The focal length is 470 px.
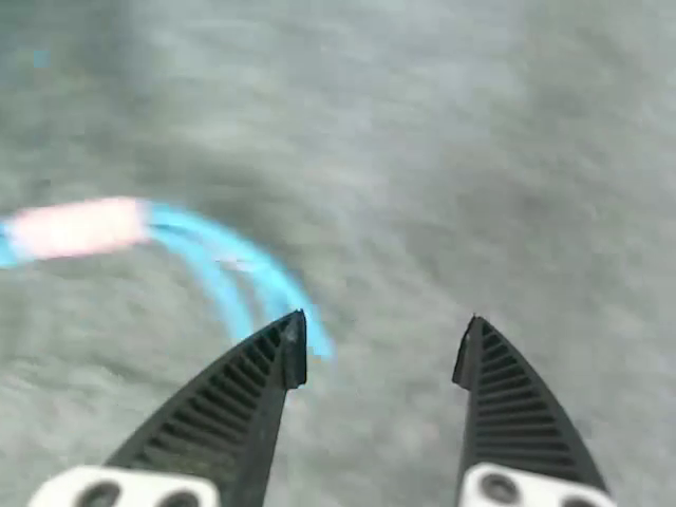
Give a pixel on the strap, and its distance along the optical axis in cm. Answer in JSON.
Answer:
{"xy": [264, 268], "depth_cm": 19.7}

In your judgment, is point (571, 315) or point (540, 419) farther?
point (571, 315)

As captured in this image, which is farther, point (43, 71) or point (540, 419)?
point (43, 71)

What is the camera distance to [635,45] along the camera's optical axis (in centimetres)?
20.7

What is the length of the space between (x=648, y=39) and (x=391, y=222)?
138 mm

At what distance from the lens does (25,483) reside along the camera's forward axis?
0.639ft

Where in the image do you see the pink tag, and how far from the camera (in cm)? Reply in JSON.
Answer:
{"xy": [79, 224], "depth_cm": 18.9}

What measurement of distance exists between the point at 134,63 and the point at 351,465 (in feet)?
0.615

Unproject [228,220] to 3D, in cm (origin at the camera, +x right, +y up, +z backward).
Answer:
(-4.9, 1.4, -19.5)

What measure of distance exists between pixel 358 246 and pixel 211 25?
10.5 centimetres

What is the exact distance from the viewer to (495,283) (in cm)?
20.7

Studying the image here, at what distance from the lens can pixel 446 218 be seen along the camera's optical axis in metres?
0.203

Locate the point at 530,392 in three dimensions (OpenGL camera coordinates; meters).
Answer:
(0.038, -0.029, -0.100)

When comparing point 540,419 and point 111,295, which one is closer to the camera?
point 540,419

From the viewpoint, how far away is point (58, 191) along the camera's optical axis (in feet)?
0.615

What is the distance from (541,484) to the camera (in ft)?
0.239

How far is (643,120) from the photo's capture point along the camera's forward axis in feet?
0.683

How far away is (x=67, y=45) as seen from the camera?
0.184 metres

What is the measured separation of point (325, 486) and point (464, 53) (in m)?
0.194
